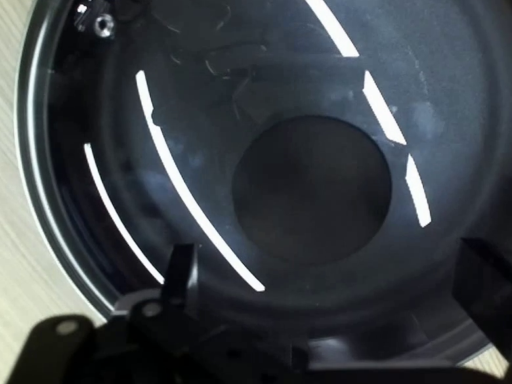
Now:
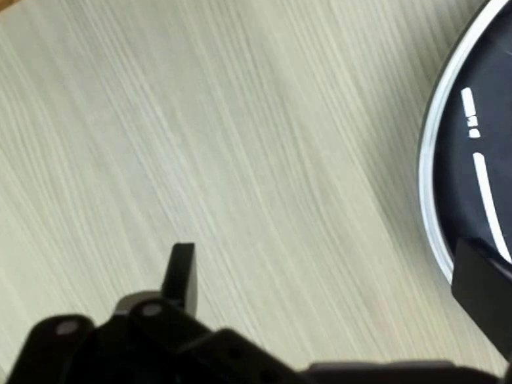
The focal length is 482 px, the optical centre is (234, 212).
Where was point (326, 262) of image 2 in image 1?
[37, 292]
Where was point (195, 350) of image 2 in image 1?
on the gripper
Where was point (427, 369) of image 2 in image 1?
on the gripper
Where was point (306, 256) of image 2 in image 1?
[15, 289]
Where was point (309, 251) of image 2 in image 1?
[16, 283]
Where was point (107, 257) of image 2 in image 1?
out of view
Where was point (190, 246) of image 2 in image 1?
moved
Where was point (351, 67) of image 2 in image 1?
out of view
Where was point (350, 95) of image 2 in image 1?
[2, 109]
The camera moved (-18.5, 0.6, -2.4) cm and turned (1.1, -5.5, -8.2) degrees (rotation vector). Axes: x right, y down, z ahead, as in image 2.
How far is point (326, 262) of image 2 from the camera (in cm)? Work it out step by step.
Match in image 1: (37, 292)
Lens distortion: small
Corrected for the turn = (37, 292) rotated by (-1.1, 5.5, 8.2) degrees = (79, 274)
Disparity in x = 79 - 326 = -247 px
Pixels from centre = 79 - 234 = -155 px
Depth = (focal length * move right - pixels from centre * move ahead) / disparity = (482 * (-18.5) - (-155) * (-2.4)) / (-247) = (-8917 - 372) / (-247) = -9289 / (-247) = 37.6 cm
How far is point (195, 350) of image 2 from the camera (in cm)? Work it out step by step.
Match in image 1: it moves with the camera, so can't triangulate
Depth: about 9.4 cm
